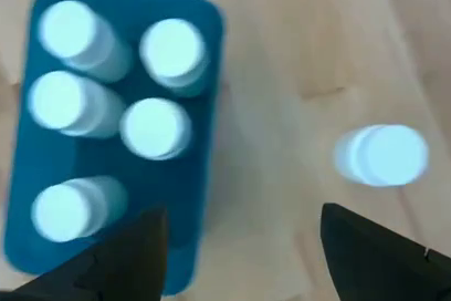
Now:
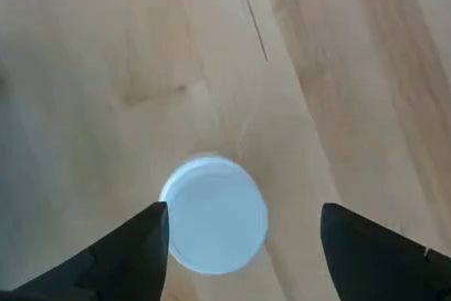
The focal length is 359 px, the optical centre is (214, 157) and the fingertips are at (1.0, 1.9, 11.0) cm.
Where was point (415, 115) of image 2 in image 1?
out of view
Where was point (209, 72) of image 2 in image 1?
[359, 78]
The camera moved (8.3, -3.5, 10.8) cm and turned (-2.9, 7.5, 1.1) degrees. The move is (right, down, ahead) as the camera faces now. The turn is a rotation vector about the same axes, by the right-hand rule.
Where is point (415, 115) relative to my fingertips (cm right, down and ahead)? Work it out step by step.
Same point in image 1: out of view, so can't triangulate
Depth ≈ 20.9 cm
Right of the camera = (x − centre x) × depth / focal length = (415 − 214) × 20.9 / 359 = 11.7 cm
Down from the camera = (y − centre y) × depth / focal length = (115 − 157) × 20.9 / 359 = -2.4 cm
Offset = (right, down, depth) − fingertips = (11.7, -2.4, 20.9) − (1.0, 1.9, 11.0) = (10.7, -4.3, 9.9) cm
Between the fingers? no
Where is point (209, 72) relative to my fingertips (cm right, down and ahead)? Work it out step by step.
Same point in image 1: (359, 78)
Lens distortion: small
Corrected for the turn = (359, 78) rotated by (2.9, -7.5, -1.1) degrees = (307, 60)
Shift in x = 307 − 209 = 98 px
Pixels from centre = 307 − 214 = 93 px
Depth = (focal length × move right − pixels from centre × move ahead) / shift = (359 × 8.3 − 93 × 10.8) / 98 = (2979.7 − 1004.4) / 98 = 1975.3 / 98 = 20.2 cm
Right of the camera = (x − centre x) × depth / focal length = (209 − 214) × 20.2 / 359 = -0.3 cm
Down from the camera = (y − centre y) × depth / focal length = (72 − 157) × 20.2 / 359 = -4.8 cm
Offset = (right, down, depth) − fingertips = (-0.3, -4.8, 20.2) − (1.0, 1.9, 11.0) = (-1.3, -6.7, 9.2) cm
Between the fingers? no
